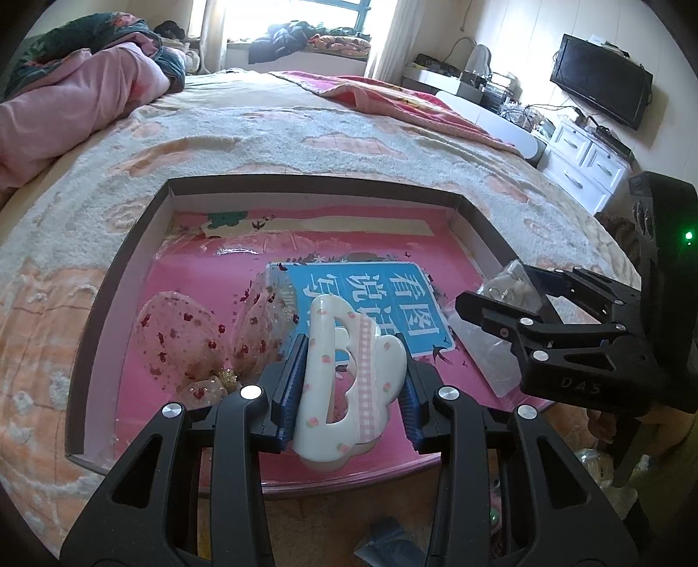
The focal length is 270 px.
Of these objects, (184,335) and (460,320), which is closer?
(184,335)

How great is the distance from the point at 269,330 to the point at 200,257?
10.3 centimetres

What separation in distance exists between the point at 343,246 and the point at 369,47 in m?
2.875

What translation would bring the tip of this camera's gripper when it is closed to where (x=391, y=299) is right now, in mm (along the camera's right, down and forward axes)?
(30, -20, 57)

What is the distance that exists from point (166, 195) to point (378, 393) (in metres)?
0.225

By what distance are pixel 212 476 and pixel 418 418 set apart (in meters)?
0.061

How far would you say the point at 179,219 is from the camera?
8.12 inches

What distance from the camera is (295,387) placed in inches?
3.39

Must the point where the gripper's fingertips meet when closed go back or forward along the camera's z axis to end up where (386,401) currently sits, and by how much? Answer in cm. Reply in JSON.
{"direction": "back", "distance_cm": 4.1}

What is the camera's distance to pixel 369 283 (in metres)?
0.193

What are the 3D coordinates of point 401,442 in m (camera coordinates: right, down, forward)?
(0.028, 0.088, 0.122)

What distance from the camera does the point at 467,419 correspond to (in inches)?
2.54

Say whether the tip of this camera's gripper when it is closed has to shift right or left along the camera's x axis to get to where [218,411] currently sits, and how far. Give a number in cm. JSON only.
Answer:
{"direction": "left", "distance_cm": 3.8}

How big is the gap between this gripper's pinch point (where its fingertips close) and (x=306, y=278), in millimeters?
70

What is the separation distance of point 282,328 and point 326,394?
1.86 inches

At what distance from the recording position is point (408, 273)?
21.1 cm

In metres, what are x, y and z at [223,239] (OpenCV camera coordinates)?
(-0.101, -0.032, 0.201)

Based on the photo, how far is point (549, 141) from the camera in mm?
1186

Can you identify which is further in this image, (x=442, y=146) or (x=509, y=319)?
(x=442, y=146)

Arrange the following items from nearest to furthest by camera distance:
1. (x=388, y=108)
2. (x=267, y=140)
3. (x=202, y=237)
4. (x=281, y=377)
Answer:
(x=281, y=377), (x=202, y=237), (x=267, y=140), (x=388, y=108)

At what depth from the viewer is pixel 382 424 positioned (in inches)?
3.35

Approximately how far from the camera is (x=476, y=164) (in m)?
0.505

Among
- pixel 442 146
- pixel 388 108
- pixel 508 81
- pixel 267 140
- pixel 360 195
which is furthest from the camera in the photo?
pixel 508 81

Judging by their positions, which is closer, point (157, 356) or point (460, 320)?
point (157, 356)

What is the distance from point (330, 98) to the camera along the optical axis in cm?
65.0

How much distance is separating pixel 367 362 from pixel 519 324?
0.078 m

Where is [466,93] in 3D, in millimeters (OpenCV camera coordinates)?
(990, -1556, 1708)
